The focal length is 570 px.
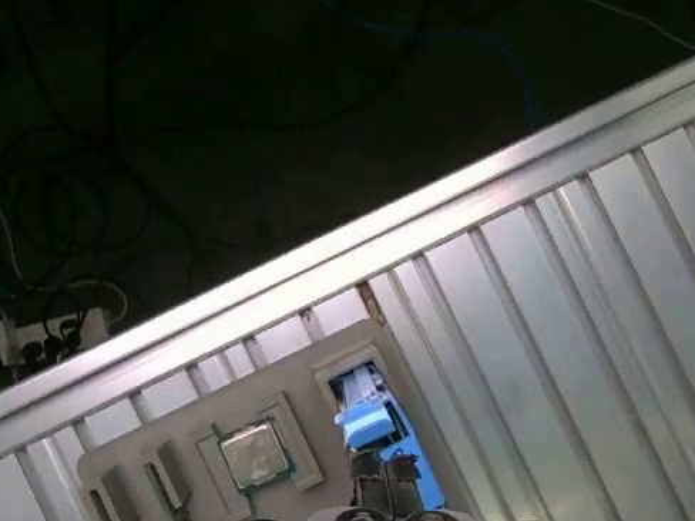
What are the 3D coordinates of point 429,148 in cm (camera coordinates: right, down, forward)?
(17.0, -23.2, 117.7)

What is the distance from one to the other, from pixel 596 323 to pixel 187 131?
0.991 metres

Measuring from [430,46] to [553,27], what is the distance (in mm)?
267

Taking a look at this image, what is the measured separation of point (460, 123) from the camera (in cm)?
118.2

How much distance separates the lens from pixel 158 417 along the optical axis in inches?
13.40

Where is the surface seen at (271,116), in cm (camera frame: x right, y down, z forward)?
(-15.8, -29.9, 116.7)

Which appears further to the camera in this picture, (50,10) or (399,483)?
(50,10)

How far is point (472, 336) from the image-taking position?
354mm

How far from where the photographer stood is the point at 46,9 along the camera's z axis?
115.1cm

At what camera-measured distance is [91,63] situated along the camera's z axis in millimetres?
1157

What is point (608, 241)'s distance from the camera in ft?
1.179

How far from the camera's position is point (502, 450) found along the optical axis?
0.352m

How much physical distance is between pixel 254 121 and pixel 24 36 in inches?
19.98

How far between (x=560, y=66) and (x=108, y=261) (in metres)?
1.033

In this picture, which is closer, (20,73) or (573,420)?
(573,420)

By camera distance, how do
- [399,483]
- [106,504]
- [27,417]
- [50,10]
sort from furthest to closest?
[50,10]
[27,417]
[106,504]
[399,483]

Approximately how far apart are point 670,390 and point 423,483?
0.794 ft

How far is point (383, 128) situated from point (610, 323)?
2.886 ft

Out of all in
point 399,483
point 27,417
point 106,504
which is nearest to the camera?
point 399,483

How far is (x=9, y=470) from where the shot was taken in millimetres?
340

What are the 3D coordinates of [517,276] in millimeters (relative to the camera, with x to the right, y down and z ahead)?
(107, 10, 356)

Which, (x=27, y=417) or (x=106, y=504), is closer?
(x=106, y=504)

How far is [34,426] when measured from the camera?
1.126 ft
